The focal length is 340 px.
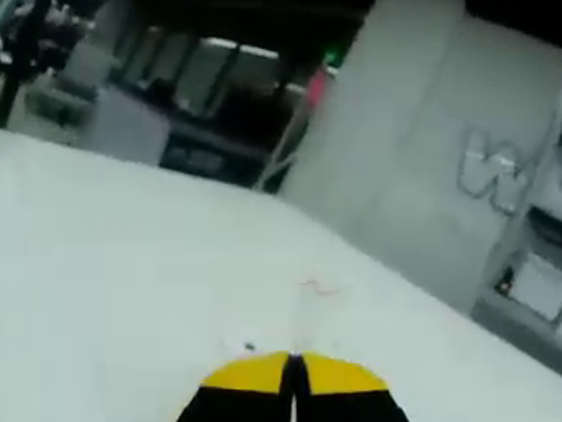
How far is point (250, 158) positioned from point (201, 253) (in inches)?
87.90

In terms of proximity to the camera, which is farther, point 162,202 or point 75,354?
point 162,202

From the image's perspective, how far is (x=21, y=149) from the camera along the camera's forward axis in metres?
0.399

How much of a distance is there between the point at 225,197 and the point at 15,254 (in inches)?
20.70

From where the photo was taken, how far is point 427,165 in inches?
95.46

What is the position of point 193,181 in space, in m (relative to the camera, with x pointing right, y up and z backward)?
(-0.188, 0.062, -0.720)

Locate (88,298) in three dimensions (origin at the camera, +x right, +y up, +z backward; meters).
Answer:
(-0.151, -0.071, -0.236)

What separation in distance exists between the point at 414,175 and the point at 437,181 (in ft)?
0.603

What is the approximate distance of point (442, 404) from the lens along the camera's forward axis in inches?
12.20

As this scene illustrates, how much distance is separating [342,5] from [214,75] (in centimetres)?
176.3

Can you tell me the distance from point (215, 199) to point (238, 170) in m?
1.906

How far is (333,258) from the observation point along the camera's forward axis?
2.244 ft

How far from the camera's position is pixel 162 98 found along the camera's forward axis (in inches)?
88.30

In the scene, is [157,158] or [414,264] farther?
[157,158]

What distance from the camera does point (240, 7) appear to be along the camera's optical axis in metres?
3.773

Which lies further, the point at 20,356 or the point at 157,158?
the point at 157,158

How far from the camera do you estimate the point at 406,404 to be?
29.1cm

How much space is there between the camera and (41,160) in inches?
15.99

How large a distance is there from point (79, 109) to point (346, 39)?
261.6 centimetres

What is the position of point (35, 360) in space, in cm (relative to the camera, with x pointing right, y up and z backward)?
(-14.7, -9.2, -15.4)

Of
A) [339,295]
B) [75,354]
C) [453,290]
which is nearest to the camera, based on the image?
[75,354]

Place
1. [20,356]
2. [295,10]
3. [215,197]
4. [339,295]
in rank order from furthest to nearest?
[295,10] > [215,197] > [339,295] > [20,356]

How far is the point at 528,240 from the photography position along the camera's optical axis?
1.979m
